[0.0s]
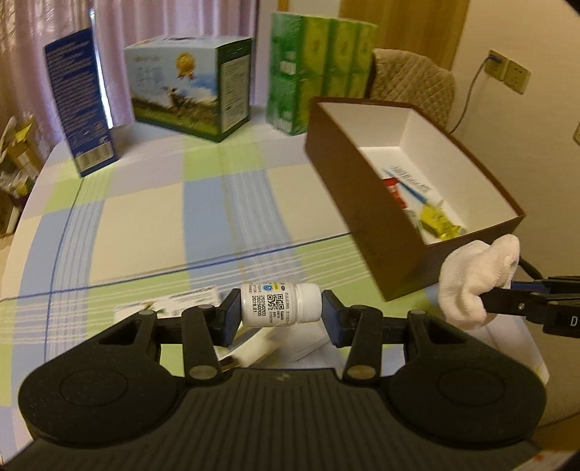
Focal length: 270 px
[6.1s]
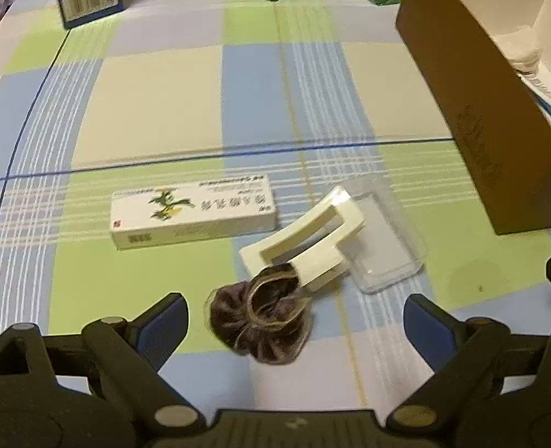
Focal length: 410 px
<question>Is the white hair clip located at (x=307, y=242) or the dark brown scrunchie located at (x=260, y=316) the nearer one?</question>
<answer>dark brown scrunchie</answer>
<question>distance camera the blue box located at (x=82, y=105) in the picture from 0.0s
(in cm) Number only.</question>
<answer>33.8</answer>
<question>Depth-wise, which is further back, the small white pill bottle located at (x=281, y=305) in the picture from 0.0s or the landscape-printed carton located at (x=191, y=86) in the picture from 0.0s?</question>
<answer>landscape-printed carton</answer>
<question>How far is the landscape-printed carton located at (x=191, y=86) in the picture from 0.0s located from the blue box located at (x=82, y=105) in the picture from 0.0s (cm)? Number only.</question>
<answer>21.5</answer>
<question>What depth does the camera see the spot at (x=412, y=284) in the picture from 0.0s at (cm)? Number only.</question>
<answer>30.3</answer>
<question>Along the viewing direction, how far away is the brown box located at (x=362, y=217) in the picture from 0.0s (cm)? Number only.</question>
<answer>35.1</answer>
